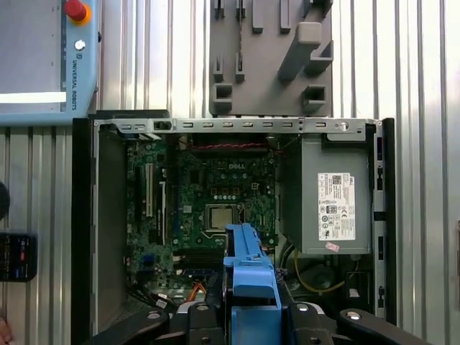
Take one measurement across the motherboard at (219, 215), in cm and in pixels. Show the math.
Physical size ≈ 24.3 cm
Opposite edges: (127, 214), (275, 216)
Size in the image = √((275 - 127)² + (216 - 214)²) = 148 px
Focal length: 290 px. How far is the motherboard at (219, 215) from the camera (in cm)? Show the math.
Depth = focal length × physical size / size in the image = 290 × 24.3 / 148 = 47.6 cm
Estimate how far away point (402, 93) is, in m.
0.489
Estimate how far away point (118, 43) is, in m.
0.487
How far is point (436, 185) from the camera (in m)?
0.486
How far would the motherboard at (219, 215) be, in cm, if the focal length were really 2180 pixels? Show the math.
Depth = focal length × physical size / size in the image = 2180 × 24.3 / 148 = 357.9 cm
